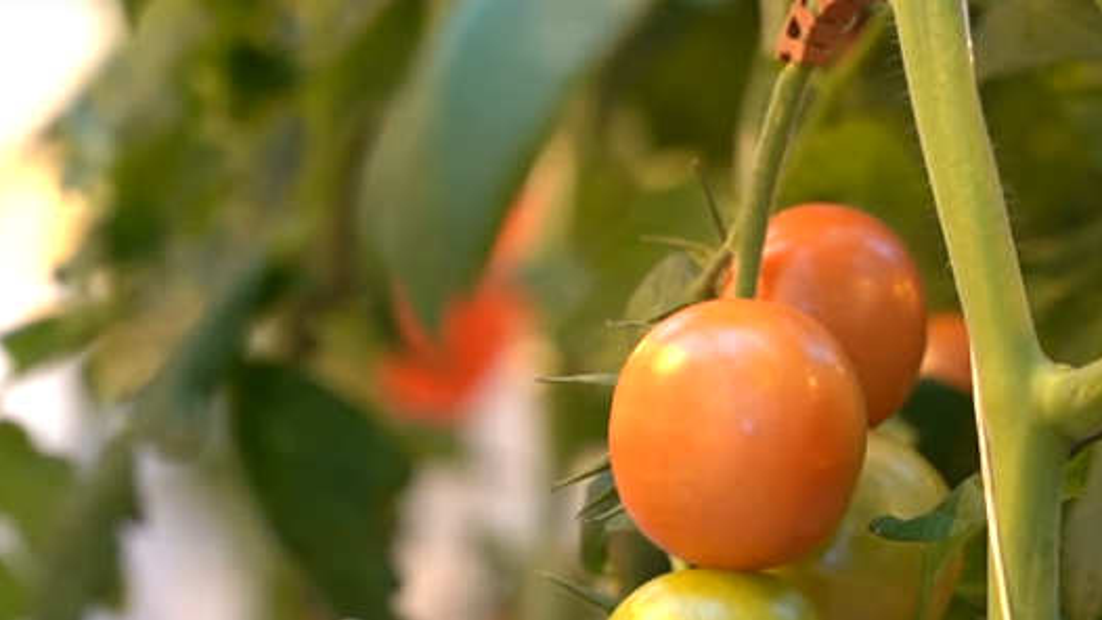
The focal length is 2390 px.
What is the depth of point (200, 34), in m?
0.660
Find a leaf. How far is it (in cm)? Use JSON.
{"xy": [80, 572], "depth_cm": 57.3}
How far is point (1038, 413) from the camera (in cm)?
34.7
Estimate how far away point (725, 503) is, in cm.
35.6
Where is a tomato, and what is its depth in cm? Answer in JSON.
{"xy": [736, 434], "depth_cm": 35.5}
